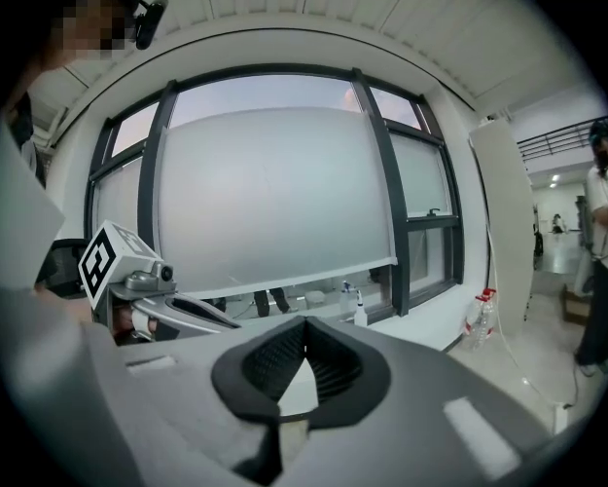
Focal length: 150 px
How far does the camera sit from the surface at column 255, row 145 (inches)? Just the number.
31.9
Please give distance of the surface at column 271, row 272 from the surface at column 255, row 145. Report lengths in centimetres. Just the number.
80.7
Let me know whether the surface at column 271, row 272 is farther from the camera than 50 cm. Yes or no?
Yes
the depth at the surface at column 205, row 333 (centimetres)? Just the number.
9.9
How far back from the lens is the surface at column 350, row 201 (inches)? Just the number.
36.5
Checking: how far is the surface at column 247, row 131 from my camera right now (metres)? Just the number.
0.796
